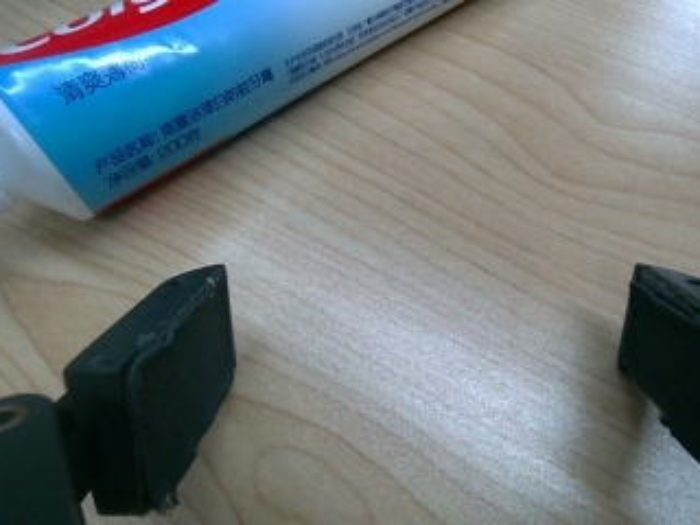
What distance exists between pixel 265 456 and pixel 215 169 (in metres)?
0.07

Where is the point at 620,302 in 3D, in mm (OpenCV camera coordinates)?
(63, 9, 105)

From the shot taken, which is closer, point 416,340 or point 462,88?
point 416,340

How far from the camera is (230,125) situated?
0.12m

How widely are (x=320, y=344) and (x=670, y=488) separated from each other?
0.249 ft

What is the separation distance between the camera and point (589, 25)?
0.15m

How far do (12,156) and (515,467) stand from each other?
119 mm

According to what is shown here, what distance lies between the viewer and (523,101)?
0.14 meters

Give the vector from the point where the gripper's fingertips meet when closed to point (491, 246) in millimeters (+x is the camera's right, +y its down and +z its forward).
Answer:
(18, -10, 3)

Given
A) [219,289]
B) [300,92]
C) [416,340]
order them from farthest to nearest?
[300,92] → [416,340] → [219,289]

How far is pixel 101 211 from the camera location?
0.12m

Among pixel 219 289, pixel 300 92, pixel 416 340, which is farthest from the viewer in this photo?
pixel 300 92

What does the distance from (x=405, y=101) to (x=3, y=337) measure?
11.7cm

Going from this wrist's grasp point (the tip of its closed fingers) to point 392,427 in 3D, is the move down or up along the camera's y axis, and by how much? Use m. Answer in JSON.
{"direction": "down", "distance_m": 0.028}

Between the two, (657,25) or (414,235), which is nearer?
(414,235)

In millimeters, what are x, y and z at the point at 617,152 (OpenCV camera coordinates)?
(74, -30, 125)

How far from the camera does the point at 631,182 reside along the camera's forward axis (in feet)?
0.39

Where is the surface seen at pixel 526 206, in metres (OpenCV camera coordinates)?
(0.045, -0.014, 0.119)

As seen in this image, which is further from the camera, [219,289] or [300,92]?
[300,92]

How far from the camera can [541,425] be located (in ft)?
0.31

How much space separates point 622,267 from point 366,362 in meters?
0.07

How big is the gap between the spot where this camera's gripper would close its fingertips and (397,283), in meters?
0.006

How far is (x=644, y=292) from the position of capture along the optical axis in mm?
77

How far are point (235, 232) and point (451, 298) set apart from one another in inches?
2.21

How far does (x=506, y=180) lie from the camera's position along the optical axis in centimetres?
12.3

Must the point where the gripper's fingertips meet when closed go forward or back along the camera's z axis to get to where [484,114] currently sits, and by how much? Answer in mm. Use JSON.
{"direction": "forward", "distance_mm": 23}

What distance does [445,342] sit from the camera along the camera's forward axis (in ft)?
0.34
